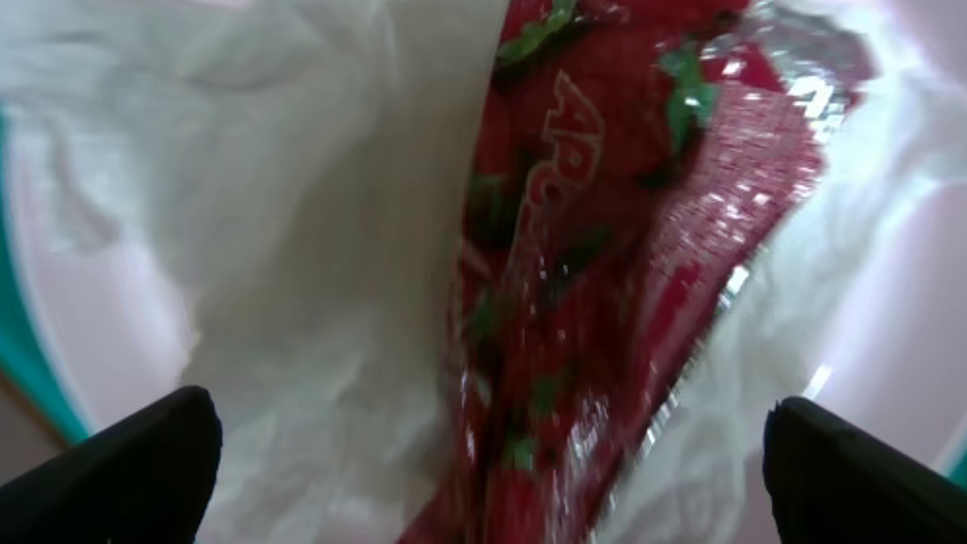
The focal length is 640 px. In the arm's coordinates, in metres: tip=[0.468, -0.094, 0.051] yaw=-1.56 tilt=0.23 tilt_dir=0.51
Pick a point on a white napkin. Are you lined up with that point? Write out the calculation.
White napkin: at (248, 137)
Going straight down, the gripper lands at: (494, 395)
Offset right in the picture ≈ -0.055 m
Offset up in the picture ≈ 0.036 m
Picture right, in the arm's axes = (cos(yaw), sin(yaw)) = (cos(-1.56), sin(-1.56)) = (0.011, -1.000)
Picture up, in the arm's axes = (-sin(yaw), cos(yaw)) = (1.000, 0.011)
Move = offset right × picture right + offset up × picture up = -0.055 × (0.011, -1.000) + 0.036 × (1.000, 0.011) = (0.035, 0.055) m
Goal = tip + move = (0.468, -0.094) + (0.035, 0.055) = (0.503, -0.039) m
Length of the move = √(0.035² + 0.055²) = 0.065 m
Lined up (within 0.02 m)? 0.065 ≥ 0.02, so no
